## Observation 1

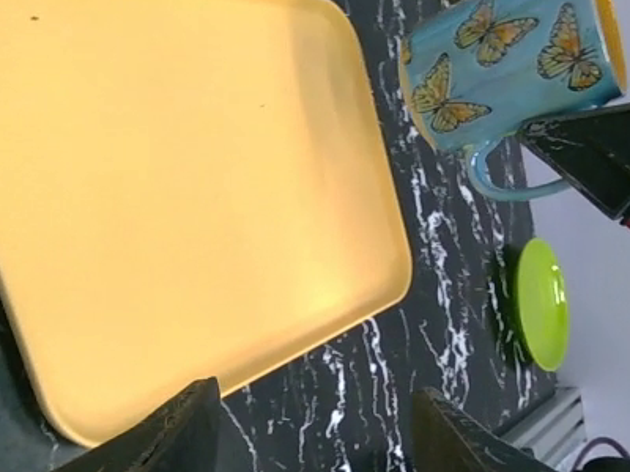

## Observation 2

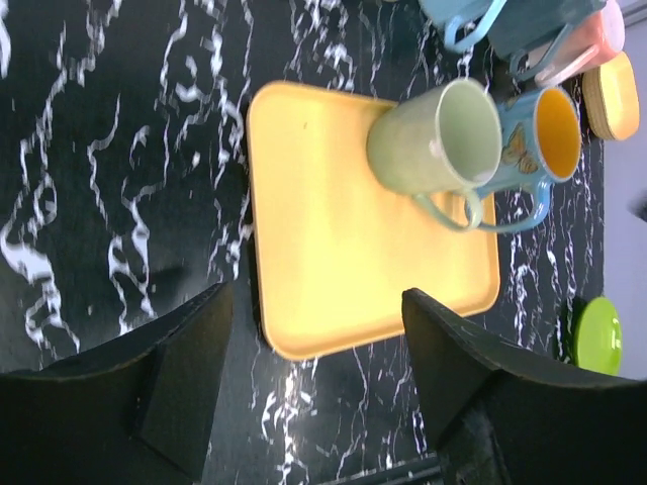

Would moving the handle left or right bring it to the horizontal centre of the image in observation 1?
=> left
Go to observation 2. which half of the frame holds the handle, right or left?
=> right
